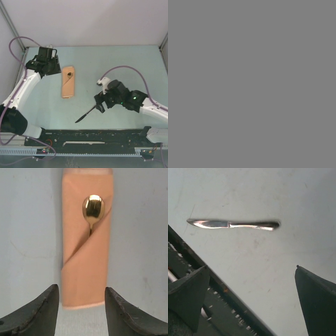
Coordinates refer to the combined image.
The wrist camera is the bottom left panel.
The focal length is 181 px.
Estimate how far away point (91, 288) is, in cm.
33.4
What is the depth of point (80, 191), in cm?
31.2
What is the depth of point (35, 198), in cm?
31.6
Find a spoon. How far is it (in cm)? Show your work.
Position in the image: (94, 207)
Edge pixels: (83, 217), (104, 210)
Size in pixels = √((104 - 83)² + (217 - 210)²) = 22 px
True size ≈ 3.9 cm
Distance from the camera = focal length × true size / size in pixels = 181 × 3.9 / 22 = 32.1 cm
